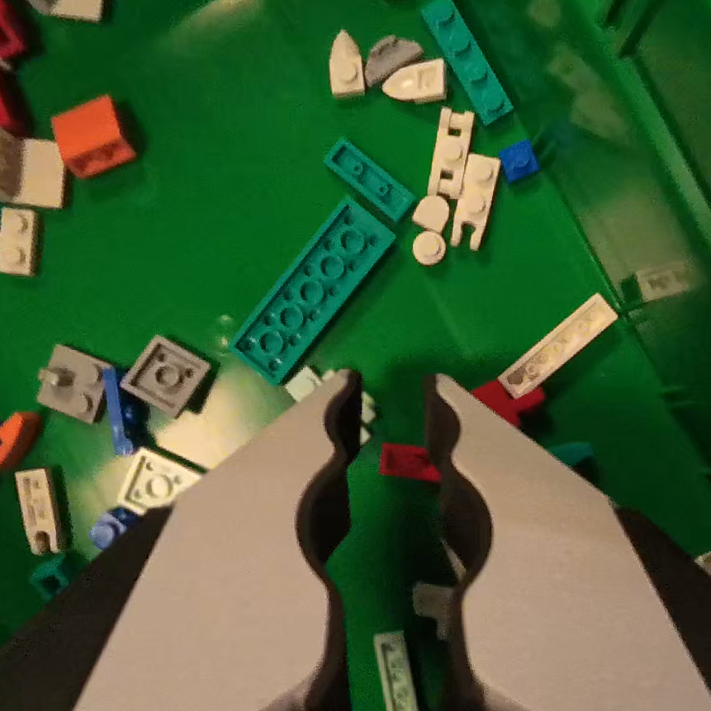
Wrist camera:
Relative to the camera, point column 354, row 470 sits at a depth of 172mm.
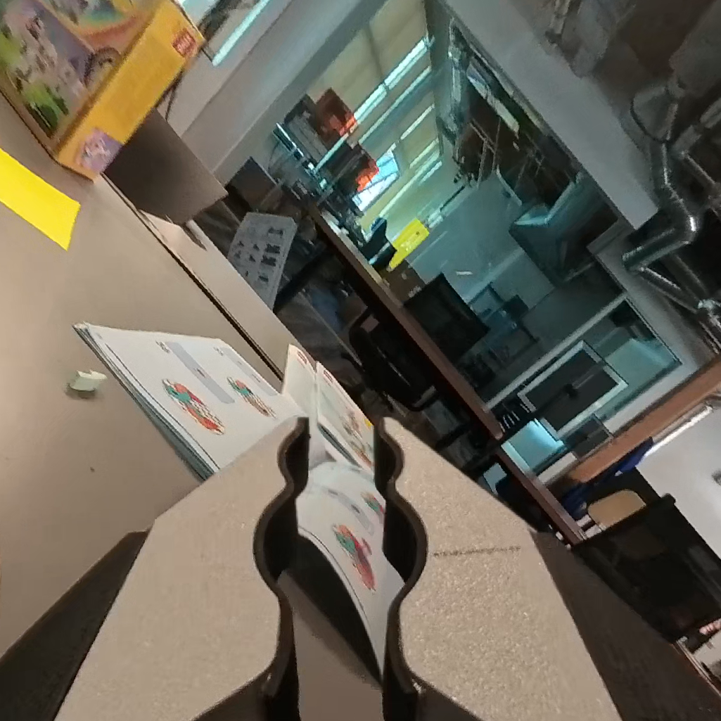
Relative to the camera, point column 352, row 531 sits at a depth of 314mm.
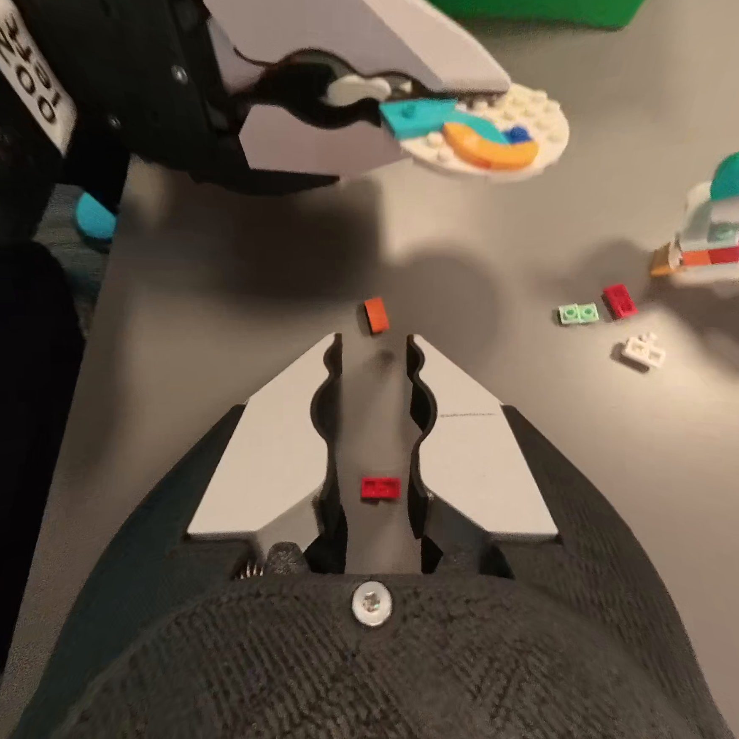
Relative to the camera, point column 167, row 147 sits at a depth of 145mm.
